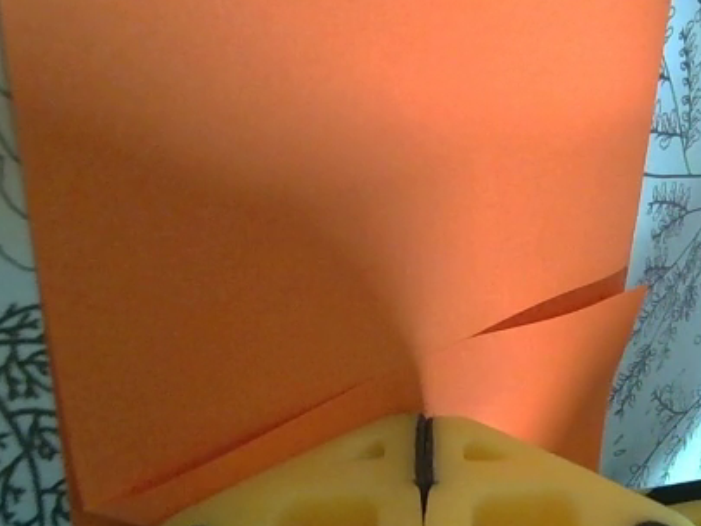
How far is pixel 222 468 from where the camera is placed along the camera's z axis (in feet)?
0.25

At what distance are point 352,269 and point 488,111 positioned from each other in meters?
0.03

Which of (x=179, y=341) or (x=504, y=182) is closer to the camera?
(x=179, y=341)

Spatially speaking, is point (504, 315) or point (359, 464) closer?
point (359, 464)

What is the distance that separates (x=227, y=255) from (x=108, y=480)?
2.4 centimetres

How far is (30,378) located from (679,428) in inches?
6.48

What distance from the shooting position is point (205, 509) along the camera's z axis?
0.236 feet

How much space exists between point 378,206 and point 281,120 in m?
0.02

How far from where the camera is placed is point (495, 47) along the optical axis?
0.272 feet

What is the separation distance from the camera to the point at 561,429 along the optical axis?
0.416 feet

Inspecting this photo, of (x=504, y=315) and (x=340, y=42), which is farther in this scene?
(x=504, y=315)

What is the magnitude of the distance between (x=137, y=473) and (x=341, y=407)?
2.5cm

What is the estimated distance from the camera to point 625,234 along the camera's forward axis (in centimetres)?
12.1

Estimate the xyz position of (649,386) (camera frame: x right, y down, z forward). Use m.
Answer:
(0.069, 0.028, 0.152)

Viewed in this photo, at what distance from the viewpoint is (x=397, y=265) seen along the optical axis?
0.08 metres

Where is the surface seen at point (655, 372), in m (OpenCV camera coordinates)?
(0.070, 0.025, 0.152)

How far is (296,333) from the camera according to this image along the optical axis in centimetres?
7.7

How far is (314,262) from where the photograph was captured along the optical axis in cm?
7.5

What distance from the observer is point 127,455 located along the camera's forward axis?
68 millimetres

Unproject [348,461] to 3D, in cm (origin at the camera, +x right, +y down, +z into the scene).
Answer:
(0.0, 2.3, 8.0)
